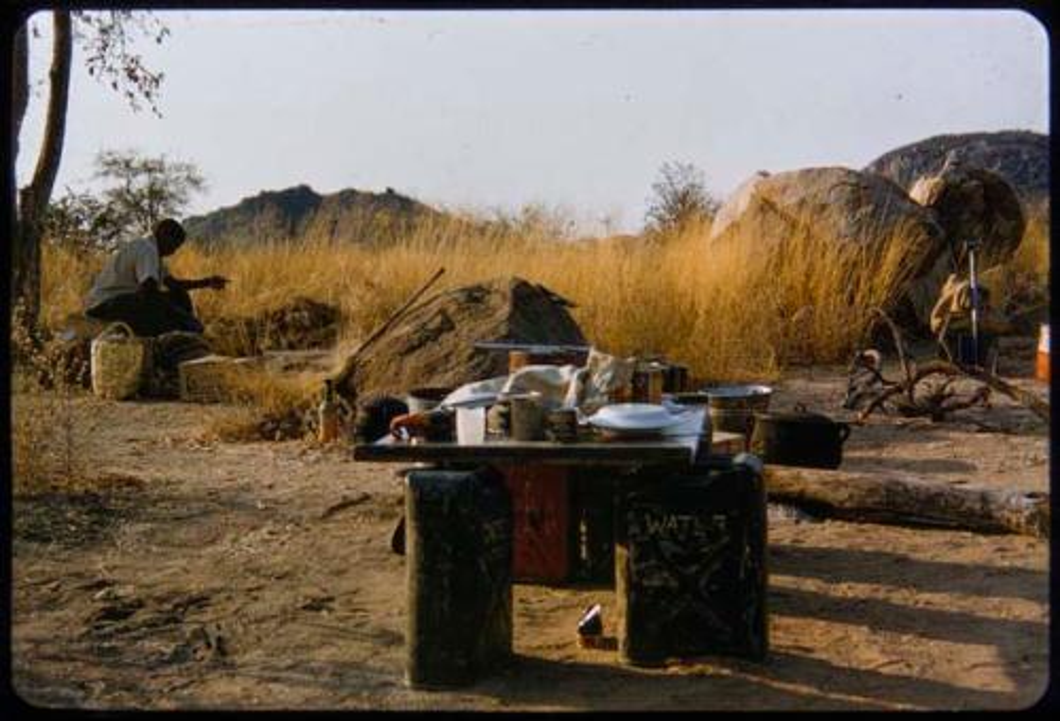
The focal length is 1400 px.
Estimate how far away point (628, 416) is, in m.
4.094
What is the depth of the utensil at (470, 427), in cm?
418.8
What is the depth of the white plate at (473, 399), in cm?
452.7
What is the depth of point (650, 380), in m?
4.746
